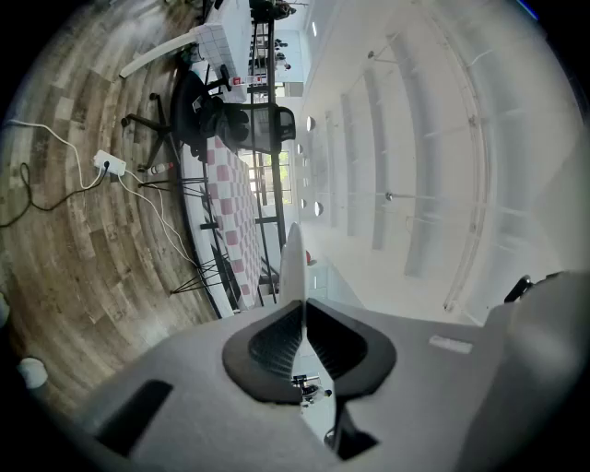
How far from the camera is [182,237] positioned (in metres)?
1.219

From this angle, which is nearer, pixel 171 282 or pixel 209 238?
pixel 171 282

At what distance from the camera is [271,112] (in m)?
1.019

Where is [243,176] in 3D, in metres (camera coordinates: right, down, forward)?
(-0.434, -0.481, 1.047)

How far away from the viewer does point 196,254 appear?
4.528ft

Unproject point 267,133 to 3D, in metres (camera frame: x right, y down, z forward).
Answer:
(-0.262, -0.918, 1.071)

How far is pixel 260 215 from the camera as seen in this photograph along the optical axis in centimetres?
147.6

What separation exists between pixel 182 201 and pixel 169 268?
2.295 ft

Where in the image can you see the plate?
(291,262)

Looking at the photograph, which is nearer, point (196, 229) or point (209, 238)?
point (196, 229)

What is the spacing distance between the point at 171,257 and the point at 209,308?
935 mm

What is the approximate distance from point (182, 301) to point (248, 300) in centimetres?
84.0

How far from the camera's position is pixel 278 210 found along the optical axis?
1473 mm

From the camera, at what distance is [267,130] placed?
1.064 meters

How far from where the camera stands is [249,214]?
1.179 metres

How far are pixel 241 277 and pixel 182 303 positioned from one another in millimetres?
909

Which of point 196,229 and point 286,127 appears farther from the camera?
point 196,229

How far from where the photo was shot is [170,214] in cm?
105.7
